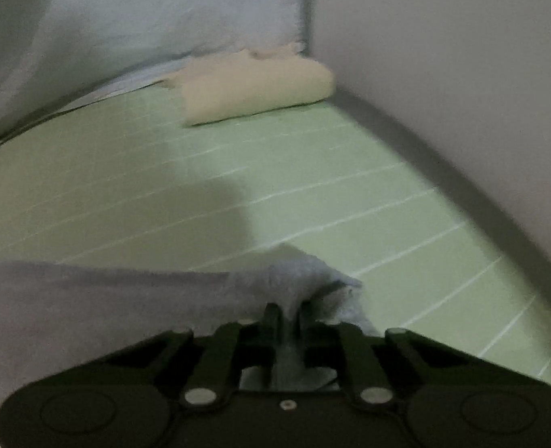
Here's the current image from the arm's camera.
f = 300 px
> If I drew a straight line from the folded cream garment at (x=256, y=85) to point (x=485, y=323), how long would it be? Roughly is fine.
Roughly 33 cm.
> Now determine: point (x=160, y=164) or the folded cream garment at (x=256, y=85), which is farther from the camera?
The folded cream garment at (x=256, y=85).
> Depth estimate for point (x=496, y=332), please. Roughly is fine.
Roughly 15 cm.
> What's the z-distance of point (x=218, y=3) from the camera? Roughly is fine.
Roughly 40 cm.
